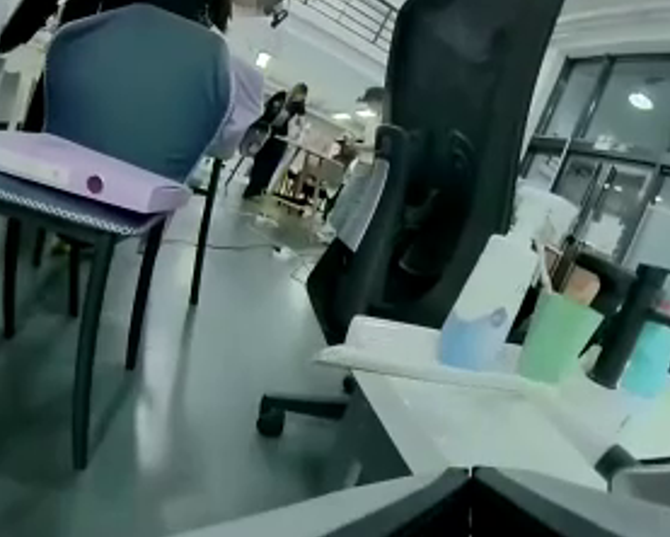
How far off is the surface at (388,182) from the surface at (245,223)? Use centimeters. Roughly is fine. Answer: 252 centimeters
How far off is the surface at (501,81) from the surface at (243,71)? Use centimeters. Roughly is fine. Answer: 73 centimeters
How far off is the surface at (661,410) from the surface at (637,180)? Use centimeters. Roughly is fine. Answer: 486 centimeters
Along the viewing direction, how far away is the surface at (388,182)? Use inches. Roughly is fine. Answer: 22 inches
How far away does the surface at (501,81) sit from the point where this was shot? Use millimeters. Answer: 382 millimeters
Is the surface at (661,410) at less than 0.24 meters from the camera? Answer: no
